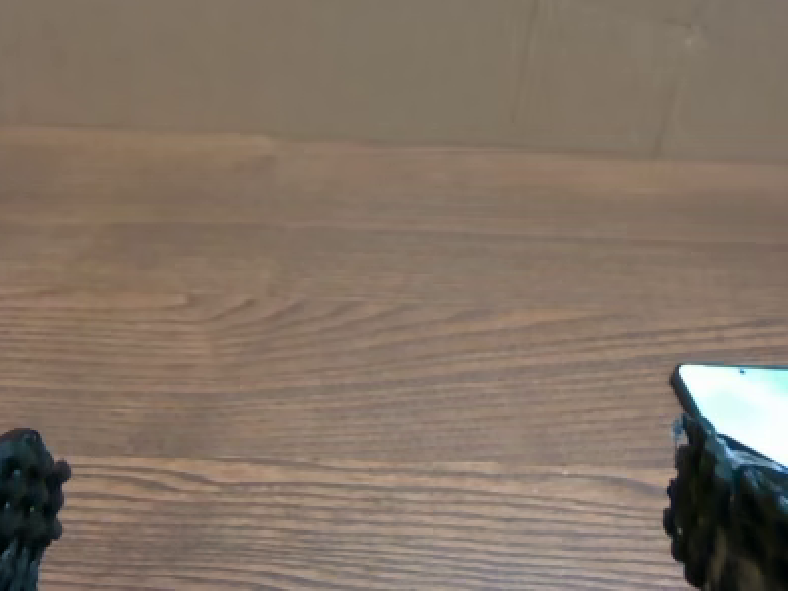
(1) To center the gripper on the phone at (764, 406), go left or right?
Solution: right
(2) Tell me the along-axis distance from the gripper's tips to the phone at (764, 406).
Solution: 192 mm
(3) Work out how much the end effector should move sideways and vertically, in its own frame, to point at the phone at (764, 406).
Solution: right: 205 mm, down: 158 mm
